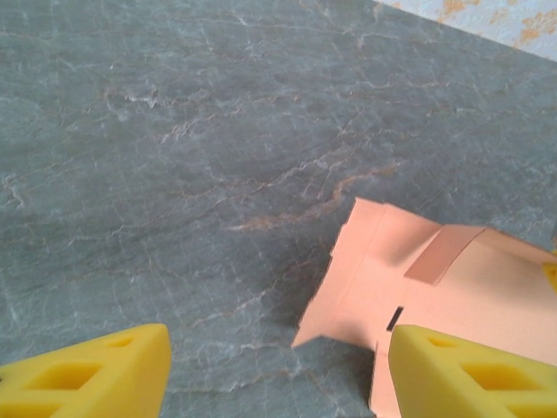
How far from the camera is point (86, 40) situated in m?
0.27

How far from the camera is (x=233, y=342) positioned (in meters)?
0.22

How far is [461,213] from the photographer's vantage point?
34.1cm

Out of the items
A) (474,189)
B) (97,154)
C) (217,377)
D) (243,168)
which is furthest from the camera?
(474,189)

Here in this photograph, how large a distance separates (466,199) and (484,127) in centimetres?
12.0

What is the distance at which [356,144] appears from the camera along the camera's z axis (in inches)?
12.88

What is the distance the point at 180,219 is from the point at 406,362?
18.5 cm

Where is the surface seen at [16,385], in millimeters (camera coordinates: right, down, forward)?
(-46, 31, 61)

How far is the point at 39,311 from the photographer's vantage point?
189 millimetres

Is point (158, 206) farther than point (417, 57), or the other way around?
point (417, 57)

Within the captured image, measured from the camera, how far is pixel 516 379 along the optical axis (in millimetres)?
67

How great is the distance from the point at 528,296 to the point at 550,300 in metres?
0.02

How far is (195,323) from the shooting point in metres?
0.22

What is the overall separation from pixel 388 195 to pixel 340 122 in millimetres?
81

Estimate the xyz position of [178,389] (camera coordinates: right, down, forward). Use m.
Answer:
(-0.057, 0.102, 0.198)

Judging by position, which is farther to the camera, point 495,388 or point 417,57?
point 417,57

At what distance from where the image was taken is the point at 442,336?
0.268 ft

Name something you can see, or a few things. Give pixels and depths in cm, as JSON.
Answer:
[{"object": "paper box", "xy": [396, 271], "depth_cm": 23.6}]
